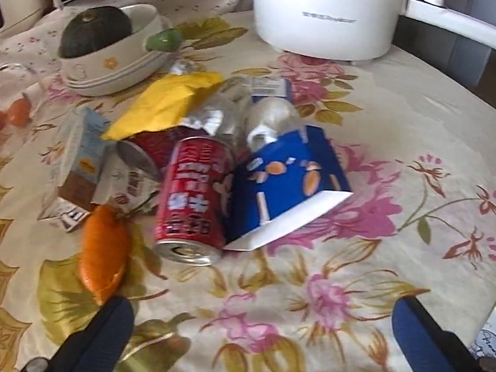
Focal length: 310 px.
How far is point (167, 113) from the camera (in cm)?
17.5
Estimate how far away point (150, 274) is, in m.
0.226
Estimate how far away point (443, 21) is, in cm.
34.0
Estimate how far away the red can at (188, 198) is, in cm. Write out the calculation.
True size: about 4.3 cm
Edges: (160, 194), (221, 203)
Size in the image = sqrt((221 - 160)^2 + (203 - 194)^2) = 62 px
Depth = focal length * true size / size in the image = 310 * 4.3 / 62 = 21.5 cm
